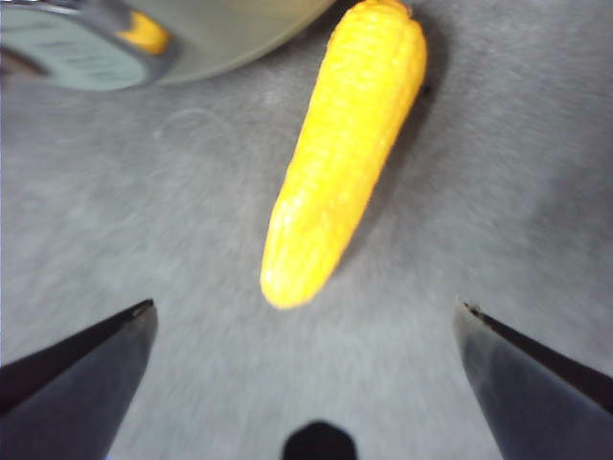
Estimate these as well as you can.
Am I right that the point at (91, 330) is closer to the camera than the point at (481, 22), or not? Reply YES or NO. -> YES
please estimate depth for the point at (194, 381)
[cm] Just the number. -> 23.0
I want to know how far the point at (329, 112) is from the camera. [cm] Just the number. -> 17.2
